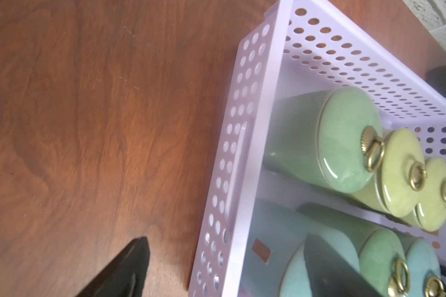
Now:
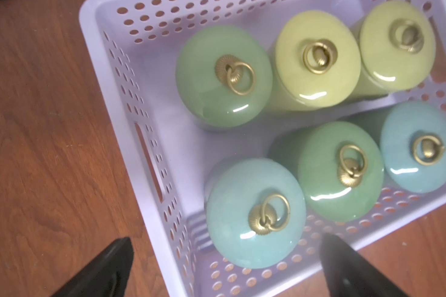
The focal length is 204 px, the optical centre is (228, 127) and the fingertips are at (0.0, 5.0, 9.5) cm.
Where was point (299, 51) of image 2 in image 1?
[406, 161]
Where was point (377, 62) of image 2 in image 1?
[427, 200]
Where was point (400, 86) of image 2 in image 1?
[425, 225]
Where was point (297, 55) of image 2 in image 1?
[403, 163]
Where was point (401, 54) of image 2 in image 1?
[441, 203]
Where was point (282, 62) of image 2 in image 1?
[391, 160]
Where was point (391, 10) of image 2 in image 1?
out of view
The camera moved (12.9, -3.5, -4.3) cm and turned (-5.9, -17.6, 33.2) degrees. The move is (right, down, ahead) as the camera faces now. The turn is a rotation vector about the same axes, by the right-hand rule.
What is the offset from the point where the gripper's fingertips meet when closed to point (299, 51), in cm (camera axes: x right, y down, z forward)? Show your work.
Match in image 1: (406, 161)
Lens distortion: small
With the camera's turn undone = (406, 161) rotated by (5.9, 17.6, -33.2) degrees = (541, -23)
Shift in x = 541 − 299 = 242 px
Pixels from centre = 541 − 228 = 313 px
Depth = (focal length × move right − pixels from centre × move ahead) / shift = (204 × 12.9 − 313 × (-4.3)) / 242 = (2631.6 − (-1345.9)) / 242 = 3977.5 / 242 = 16.4 cm
Right of the camera ≈ 5.7 cm
Down from the camera ≈ -5.7 cm
Offset = (right, down, depth) − fingertips = (5.7, -5.7, 16.4) − (0.0, 5.0, 9.5) = (5.7, -10.7, 6.9) cm
Is that point where the fingertips would close? no
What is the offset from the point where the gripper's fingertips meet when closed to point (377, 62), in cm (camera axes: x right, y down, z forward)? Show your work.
Match in image 1: (427, 200)
Lens distortion: small
With the camera's turn undone = (427, 200) rotated by (5.9, 17.6, -33.2) degrees = (615, 3)
Shift in x = 615 − 377 = 238 px
Pixels from centre = 615 − 228 = 387 px
Depth = (focal length × move right − pixels from centre × move ahead) / shift = (204 × 12.9 − 387 × (-4.3)) / 238 = (2631.6 − (-1664.1)) / 238 = 4295.7 / 238 = 18.0 cm
Right of the camera ≈ 13.2 cm
Down from the camera ≈ -5.3 cm
Offset = (right, down, depth) − fingertips = (13.2, -5.3, 18.0) − (0.0, 5.0, 9.5) = (13.2, -10.3, 8.5) cm
Is that point where the fingertips would close? no
